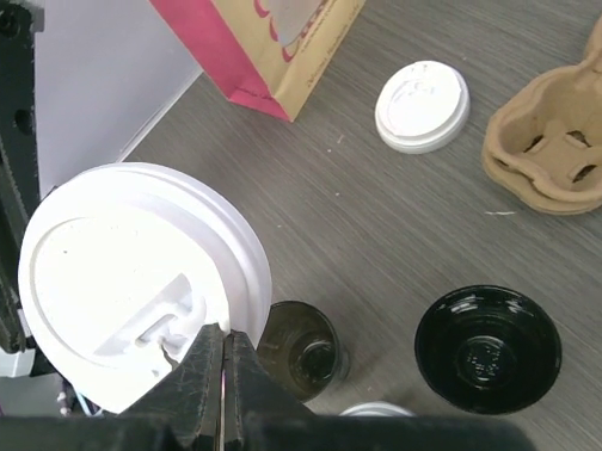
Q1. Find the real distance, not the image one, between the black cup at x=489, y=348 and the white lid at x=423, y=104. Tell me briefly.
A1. 0.242m or so.

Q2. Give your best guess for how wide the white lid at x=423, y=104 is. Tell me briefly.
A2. The white lid at x=423, y=104: about 0.086m.

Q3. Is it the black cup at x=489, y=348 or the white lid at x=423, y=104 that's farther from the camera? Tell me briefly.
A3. It's the white lid.

